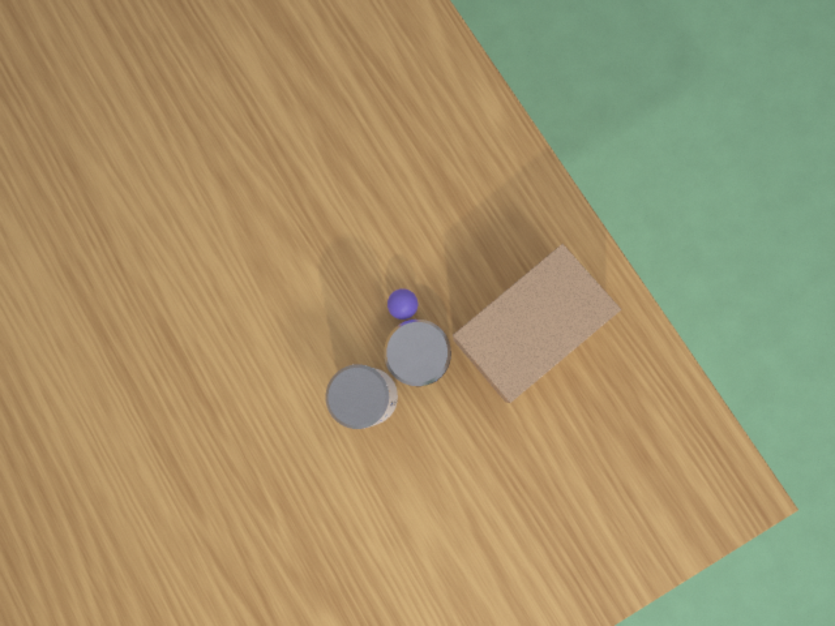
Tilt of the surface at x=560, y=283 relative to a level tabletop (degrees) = 0
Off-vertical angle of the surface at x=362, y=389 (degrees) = 90
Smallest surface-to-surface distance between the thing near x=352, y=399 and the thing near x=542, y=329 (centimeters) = 9.5
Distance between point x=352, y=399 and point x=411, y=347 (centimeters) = 11.7
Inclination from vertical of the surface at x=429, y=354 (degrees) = 90
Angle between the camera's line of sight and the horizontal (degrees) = 82
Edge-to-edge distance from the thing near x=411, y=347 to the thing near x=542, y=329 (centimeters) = 0.6
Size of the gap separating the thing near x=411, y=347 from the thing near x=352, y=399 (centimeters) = 0.5
